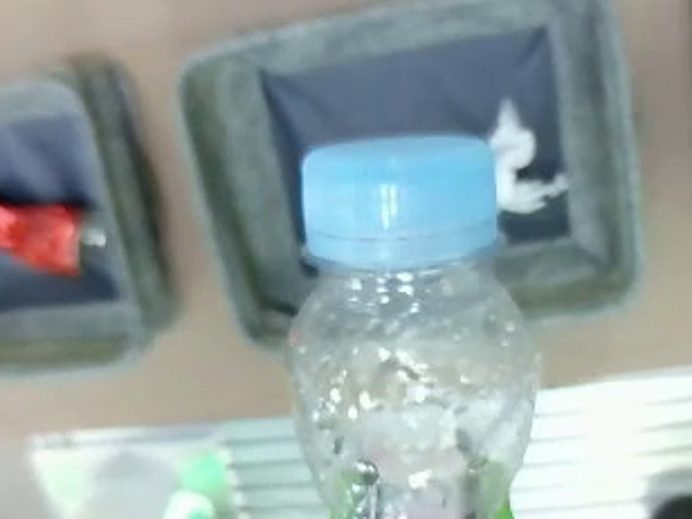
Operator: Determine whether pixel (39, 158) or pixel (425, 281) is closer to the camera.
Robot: pixel (425, 281)
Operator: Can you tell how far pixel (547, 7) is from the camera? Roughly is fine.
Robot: 53 cm
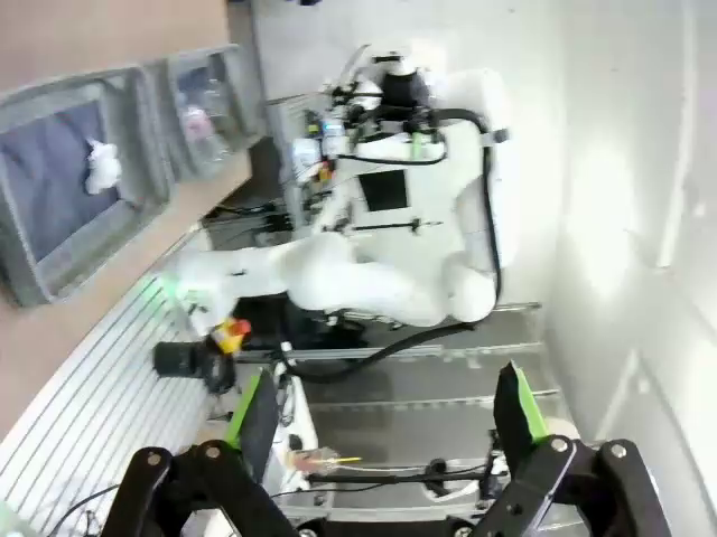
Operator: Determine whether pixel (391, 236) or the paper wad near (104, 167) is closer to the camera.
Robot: the paper wad near (104, 167)
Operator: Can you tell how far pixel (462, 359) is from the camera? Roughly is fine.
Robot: 348 cm
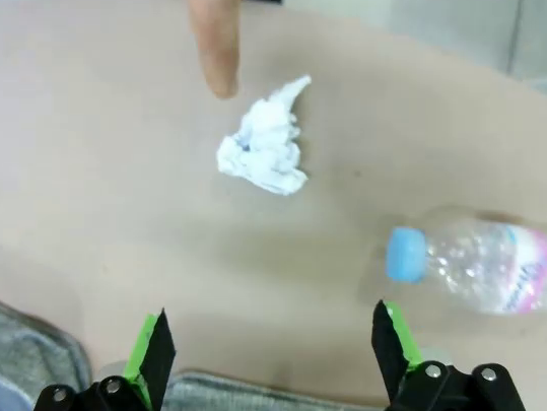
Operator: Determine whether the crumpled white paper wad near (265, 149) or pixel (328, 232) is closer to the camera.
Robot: the crumpled white paper wad near (265, 149)
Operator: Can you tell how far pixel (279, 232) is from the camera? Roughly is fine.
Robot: 25 cm
